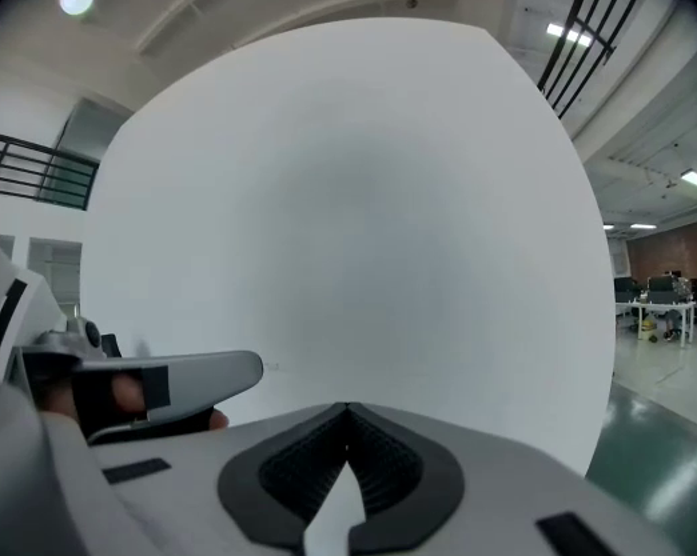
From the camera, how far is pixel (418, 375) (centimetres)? The camera is 32.0 cm from pixel (418, 375).
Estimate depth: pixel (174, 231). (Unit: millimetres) Looks like 548 mm.
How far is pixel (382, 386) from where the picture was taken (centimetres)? About 33.5 cm from the camera.
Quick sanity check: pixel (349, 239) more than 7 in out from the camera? Yes
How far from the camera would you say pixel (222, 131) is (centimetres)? Close to 52.4 cm.
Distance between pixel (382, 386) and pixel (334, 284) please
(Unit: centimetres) I get 21.1 cm.
